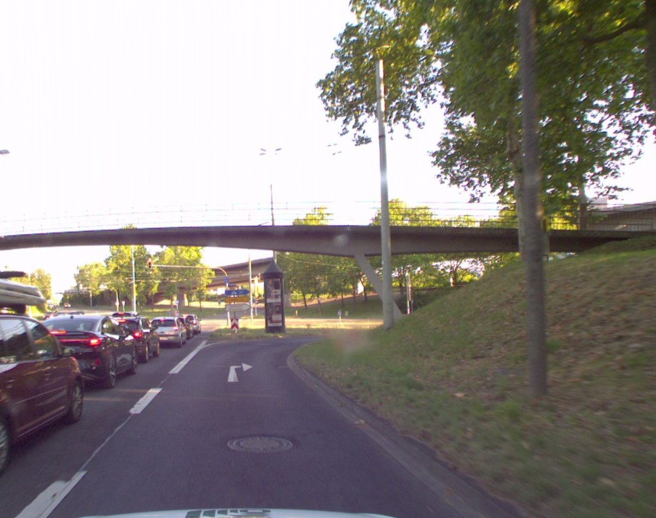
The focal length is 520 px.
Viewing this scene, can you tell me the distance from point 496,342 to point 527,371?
155 inches

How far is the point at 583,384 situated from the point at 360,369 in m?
5.03

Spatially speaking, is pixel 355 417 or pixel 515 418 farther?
pixel 355 417

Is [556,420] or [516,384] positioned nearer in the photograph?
[556,420]

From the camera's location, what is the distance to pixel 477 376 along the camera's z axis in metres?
9.32

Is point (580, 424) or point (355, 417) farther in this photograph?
point (355, 417)

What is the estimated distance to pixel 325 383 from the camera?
10.0m

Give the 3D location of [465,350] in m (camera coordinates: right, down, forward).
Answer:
(2.81, 1.99, 12.02)

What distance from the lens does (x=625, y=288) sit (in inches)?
415

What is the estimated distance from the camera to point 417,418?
6.15 metres

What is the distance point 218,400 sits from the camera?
28.1 ft

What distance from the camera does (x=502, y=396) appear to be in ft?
25.5

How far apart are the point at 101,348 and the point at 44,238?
24.9 m

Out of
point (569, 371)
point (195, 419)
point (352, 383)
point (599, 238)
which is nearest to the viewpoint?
point (195, 419)

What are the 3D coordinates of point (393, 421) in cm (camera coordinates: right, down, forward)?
(72, 192, 634)

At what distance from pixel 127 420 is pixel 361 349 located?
8.90m

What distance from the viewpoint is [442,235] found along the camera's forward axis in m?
28.3

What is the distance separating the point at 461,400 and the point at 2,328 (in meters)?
5.77

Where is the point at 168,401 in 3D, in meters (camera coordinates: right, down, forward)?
(-2.67, 2.33, 8.17)

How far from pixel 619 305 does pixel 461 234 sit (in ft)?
62.4

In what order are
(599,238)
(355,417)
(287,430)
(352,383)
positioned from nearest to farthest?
(287,430) → (355,417) → (352,383) → (599,238)

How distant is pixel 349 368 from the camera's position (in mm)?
12331

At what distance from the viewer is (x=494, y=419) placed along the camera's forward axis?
5.99 metres
